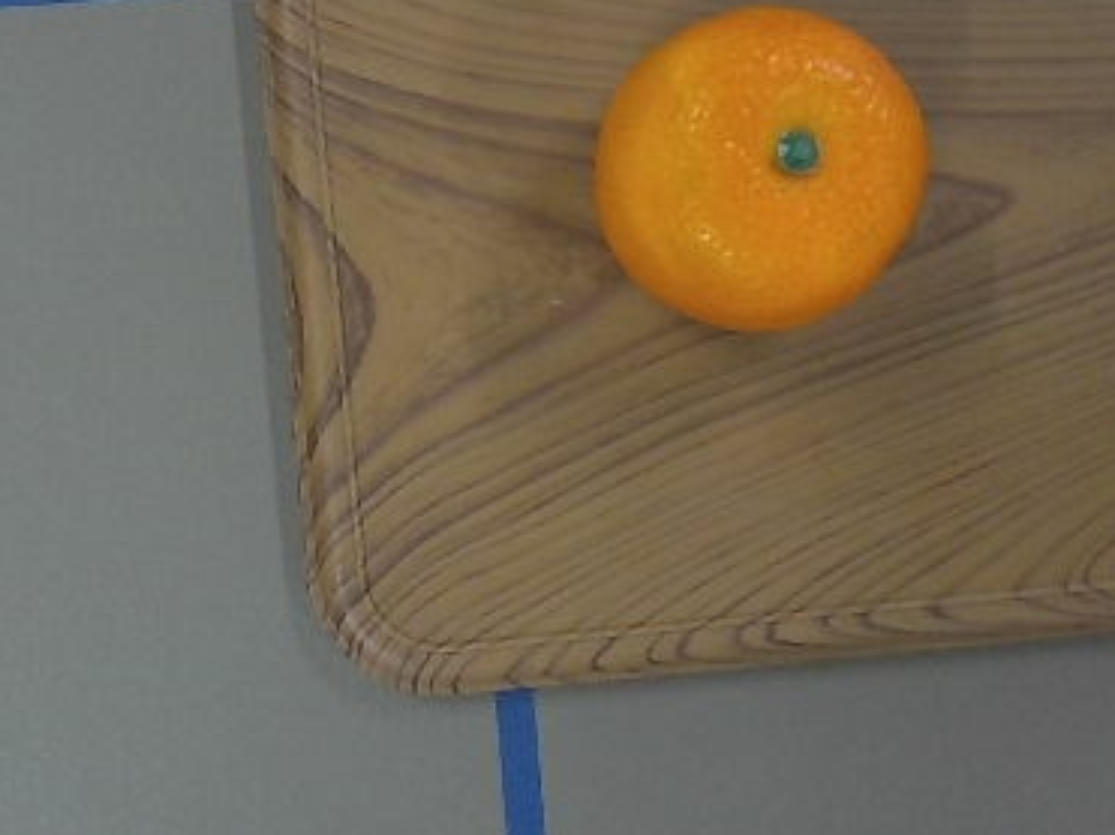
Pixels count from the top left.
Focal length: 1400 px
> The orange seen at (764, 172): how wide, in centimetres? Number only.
7
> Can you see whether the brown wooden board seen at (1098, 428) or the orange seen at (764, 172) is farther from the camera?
brown wooden board
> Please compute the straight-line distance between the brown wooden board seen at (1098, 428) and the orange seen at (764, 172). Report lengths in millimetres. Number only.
129
